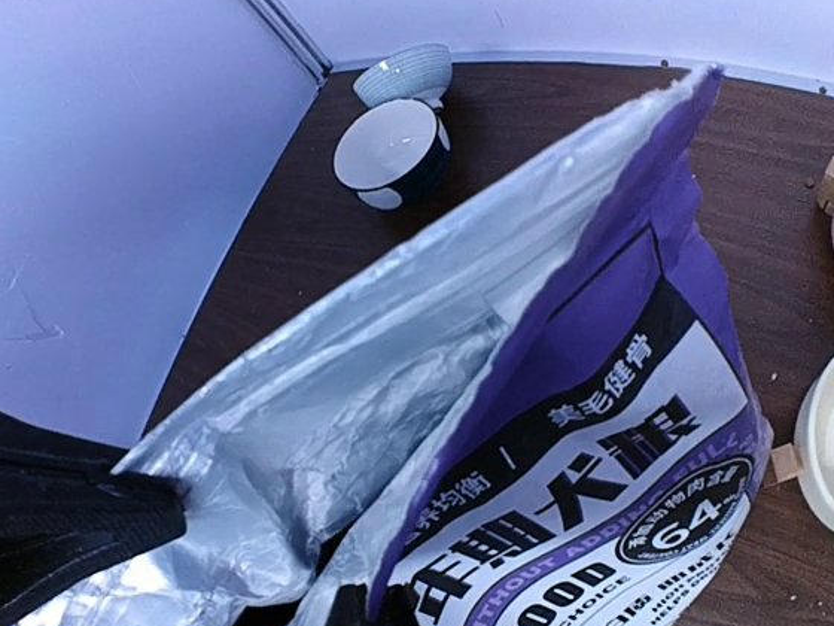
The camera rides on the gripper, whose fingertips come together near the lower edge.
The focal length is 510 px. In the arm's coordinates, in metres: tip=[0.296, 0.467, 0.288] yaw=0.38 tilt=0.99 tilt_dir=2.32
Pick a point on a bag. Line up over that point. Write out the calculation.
Bag: at (521, 398)
Spot straight below the gripper: (568, 573)
Offset right in the image ≈ 0.030 m (measured parallel to the ground, though from here the point appears left of the landing spot)
Offset up in the image ≈ 0.044 m
Image right, in the arm's axes = (cos(yaw), sin(yaw)) = (cos(0.38), sin(0.38)) = (0.929, 0.371)
Image up, in the arm's axes = (-sin(yaw), cos(yaw)) = (-0.371, 0.929)
Move = offset right * image right + offset up * image up = 0.030 * (0.929, 0.371) + 0.044 * (-0.371, 0.929) = (0.012, 0.052) m
Goal = tip + move = (0.296, 0.467) + (0.012, 0.052) = (0.308, 0.519) m
Length of the move = sqrt(0.012^2 + 0.052^2) = 0.053 m
Lined up before moving (within 0.02 m)? 0.053 >= 0.02, so no
